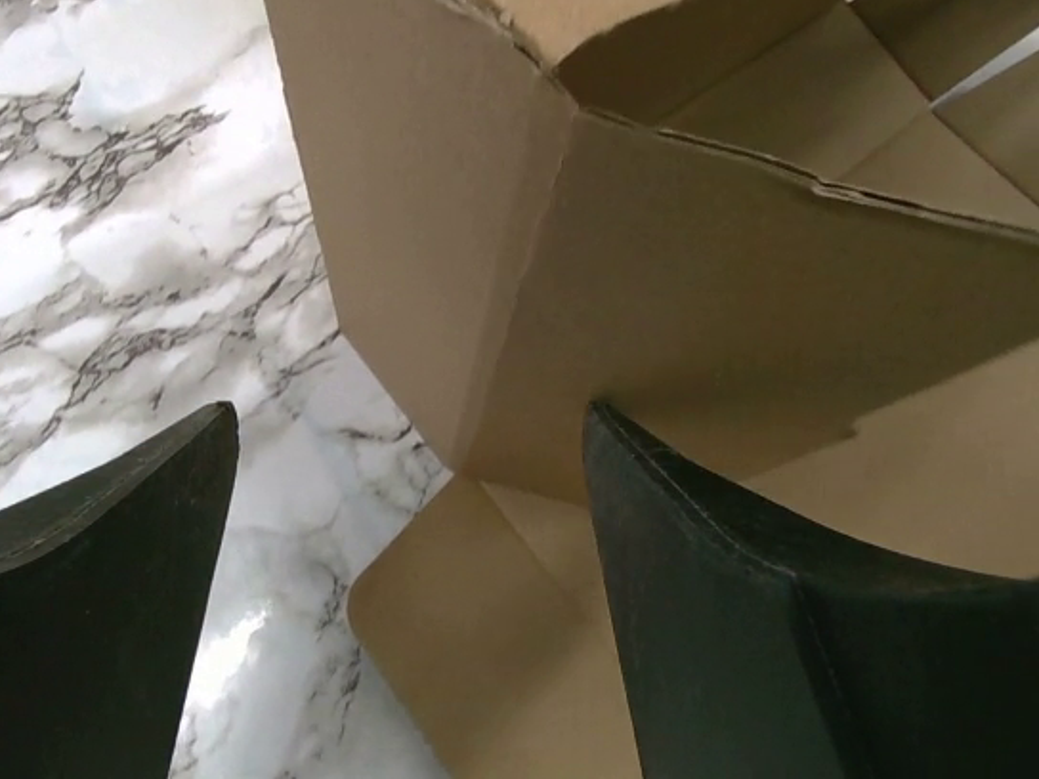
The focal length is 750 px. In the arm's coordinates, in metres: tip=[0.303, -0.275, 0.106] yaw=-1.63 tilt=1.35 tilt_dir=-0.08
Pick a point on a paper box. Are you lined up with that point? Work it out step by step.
Paper box: at (682, 247)
Spot straight below the gripper: (393, 525)
Gap right in the picture ≈ 0.030 m
Gap up in the picture ≈ 0.000 m
Picture right, in the arm's axes = (cos(yaw), sin(yaw)) = (cos(-1.63), sin(-1.63)) = (-0.059, -0.998)
Picture up, in the arm's axes = (-sin(yaw), cos(yaw)) = (0.998, -0.059)
Move = gap right * picture right + gap up * picture up = 0.030 * (-0.059, -0.998) + 0.000 * (0.998, -0.059) = (-0.002, -0.030) m
Goal = tip + move = (0.303, -0.275) + (-0.002, -0.030) = (0.301, -0.305) m
Distance to move = sqrt((-0.002)^2 + (-0.030)^2) = 0.030 m
Lined up (within 0.02 m)? 0.030 >= 0.02, so no
